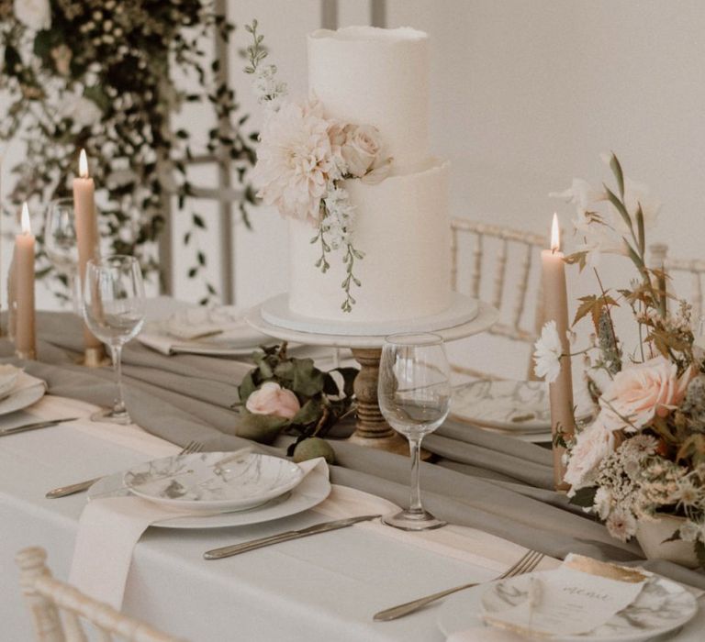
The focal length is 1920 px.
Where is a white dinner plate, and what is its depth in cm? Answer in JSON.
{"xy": [621, 627], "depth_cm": 180.2}
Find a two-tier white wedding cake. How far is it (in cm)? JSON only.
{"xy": [384, 205], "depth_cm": 228.3}
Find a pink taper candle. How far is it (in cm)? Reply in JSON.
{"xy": [563, 326], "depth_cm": 215.1}
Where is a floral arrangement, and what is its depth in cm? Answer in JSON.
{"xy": [311, 163], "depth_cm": 223.8}
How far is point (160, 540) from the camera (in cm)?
206.3
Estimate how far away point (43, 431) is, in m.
2.47
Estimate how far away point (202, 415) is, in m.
2.50
